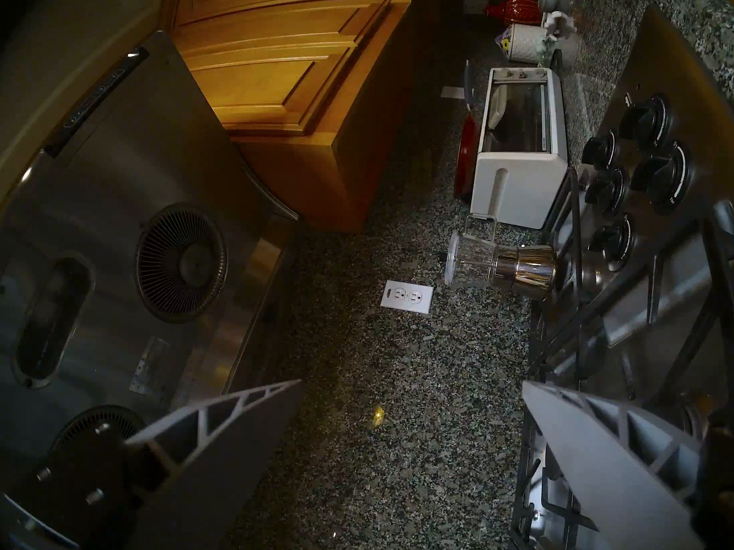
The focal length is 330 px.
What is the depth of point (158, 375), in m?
0.521
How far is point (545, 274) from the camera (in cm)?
53.8
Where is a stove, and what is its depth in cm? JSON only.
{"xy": [678, 313], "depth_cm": 21.2}
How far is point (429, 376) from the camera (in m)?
0.673
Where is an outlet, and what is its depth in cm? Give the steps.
Pixel: (401, 295)
Opposite edges: (383, 292), (430, 301)
Apparent size = sqrt((430 - 383)^2 + (301 - 292)^2) = 48 px
Physical size: about 11.3 cm
Distance from the camera = focal length * physical size / apparent size = 330 * 11.3 / 48 = 77.7 cm
